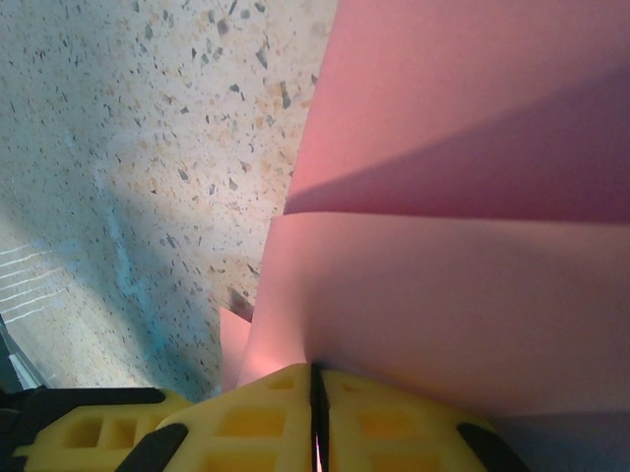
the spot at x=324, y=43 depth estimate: 6 centimetres
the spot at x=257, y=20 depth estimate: 7 centimetres
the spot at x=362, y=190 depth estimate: 7 centimetres
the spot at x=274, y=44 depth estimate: 7 centimetres
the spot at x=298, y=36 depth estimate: 7 centimetres
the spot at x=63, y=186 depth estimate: 17 centimetres
